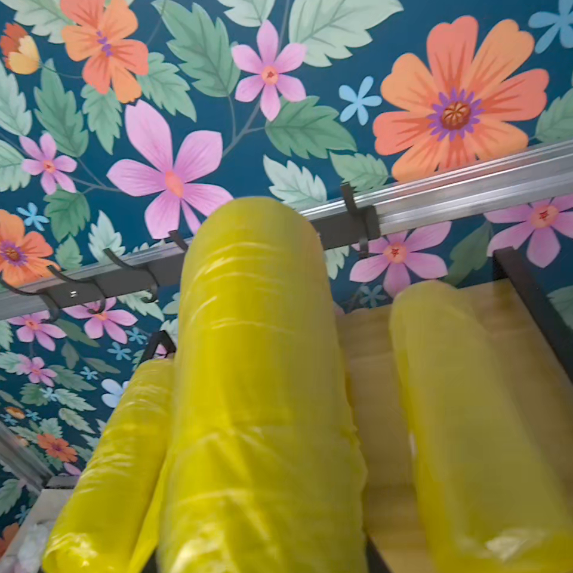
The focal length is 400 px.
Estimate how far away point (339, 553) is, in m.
0.072
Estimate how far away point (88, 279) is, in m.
0.445
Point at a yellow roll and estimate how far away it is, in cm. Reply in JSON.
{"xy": [504, 535], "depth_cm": 14.6}
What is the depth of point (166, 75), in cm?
33.0
